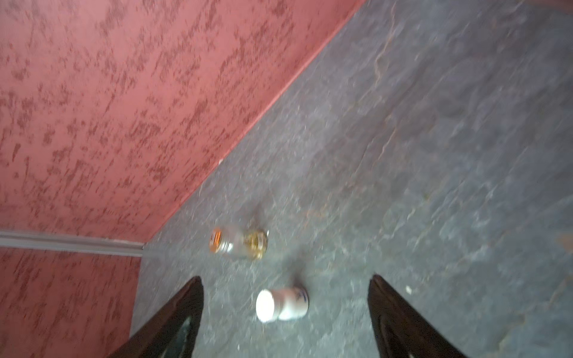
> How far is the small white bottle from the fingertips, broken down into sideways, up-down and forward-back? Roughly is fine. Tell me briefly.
The fingertips need to go 0.00 m left, 0.16 m down and 0.09 m forward.
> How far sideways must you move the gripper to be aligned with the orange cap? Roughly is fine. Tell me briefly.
Estimate: 0.10 m left.
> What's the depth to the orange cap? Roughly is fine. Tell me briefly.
Estimated at 0.32 m.
